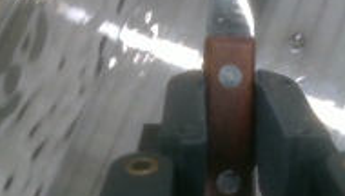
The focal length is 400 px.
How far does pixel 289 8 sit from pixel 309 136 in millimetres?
120

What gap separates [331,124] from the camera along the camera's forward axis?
0.536ft

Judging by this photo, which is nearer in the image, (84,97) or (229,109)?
(229,109)

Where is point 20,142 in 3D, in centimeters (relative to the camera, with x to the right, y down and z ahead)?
(-5.0, 1.5, 13.4)

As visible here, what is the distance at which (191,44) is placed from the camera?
17.5cm

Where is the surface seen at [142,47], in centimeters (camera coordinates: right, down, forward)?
(-1.3, -2.2, 17.7)

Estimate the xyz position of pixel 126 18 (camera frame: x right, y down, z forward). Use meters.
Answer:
(-0.020, -0.036, 0.177)

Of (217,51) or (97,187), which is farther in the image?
(97,187)

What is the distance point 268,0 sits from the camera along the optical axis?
0.571ft

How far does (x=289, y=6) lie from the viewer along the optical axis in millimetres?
173

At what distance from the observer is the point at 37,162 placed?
0.501 feet

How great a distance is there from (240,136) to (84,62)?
0.286 feet

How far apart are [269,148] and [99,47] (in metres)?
0.103

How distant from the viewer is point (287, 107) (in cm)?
7.4

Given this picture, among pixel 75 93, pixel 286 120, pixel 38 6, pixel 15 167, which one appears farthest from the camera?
pixel 75 93

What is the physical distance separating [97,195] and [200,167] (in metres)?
0.112

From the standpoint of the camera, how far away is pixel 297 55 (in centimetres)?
16.9

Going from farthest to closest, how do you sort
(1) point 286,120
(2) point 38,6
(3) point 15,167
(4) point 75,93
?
(4) point 75,93
(3) point 15,167
(2) point 38,6
(1) point 286,120

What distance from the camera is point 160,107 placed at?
0.172 meters

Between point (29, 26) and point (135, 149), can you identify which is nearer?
point (29, 26)

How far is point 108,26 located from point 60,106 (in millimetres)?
38

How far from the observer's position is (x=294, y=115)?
7.2 cm

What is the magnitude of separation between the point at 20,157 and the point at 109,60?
5.8 cm
